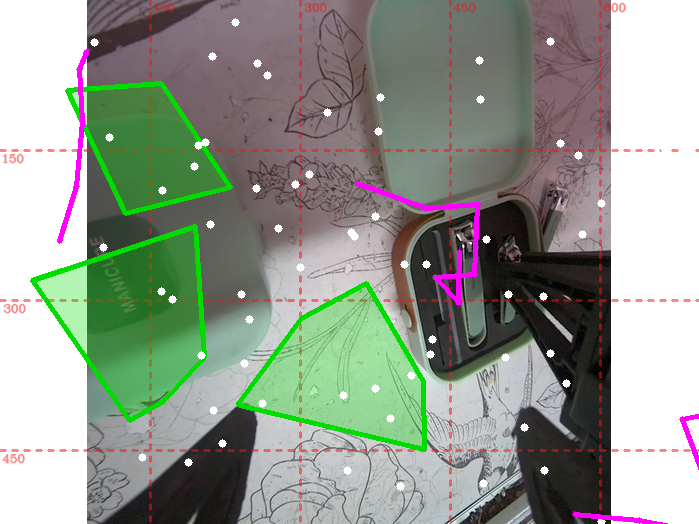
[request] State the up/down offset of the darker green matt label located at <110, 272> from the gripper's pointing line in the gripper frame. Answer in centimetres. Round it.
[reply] up 3
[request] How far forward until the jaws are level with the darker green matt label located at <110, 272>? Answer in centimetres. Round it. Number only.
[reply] 4
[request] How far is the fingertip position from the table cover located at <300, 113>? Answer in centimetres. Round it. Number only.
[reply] 15
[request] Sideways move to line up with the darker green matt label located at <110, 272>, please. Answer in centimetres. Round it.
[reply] left 11
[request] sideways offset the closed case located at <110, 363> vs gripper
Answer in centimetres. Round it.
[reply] left 12
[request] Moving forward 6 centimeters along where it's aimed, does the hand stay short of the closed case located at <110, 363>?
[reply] no
